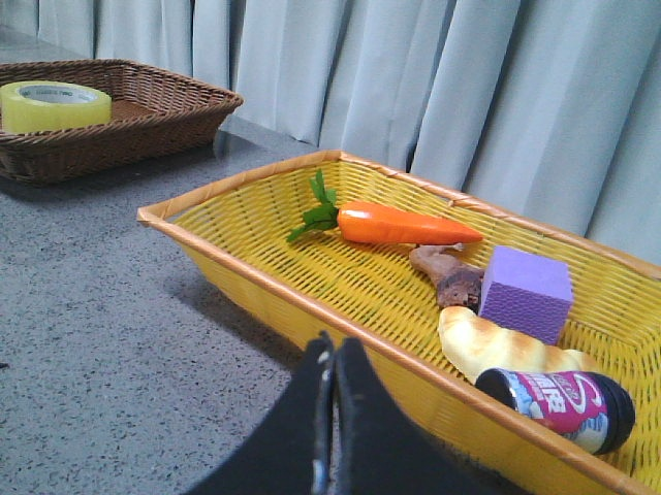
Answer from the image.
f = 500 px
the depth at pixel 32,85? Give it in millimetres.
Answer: Depth: 578 millimetres.
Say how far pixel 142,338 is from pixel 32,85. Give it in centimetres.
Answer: About 39.8 centimetres.
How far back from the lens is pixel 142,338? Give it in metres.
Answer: I'd say 0.344 metres.
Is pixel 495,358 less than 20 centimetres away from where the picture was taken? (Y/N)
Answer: N
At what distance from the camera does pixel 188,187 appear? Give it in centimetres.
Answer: Close to 57.0 centimetres.
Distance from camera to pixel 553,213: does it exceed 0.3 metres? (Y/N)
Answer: Y
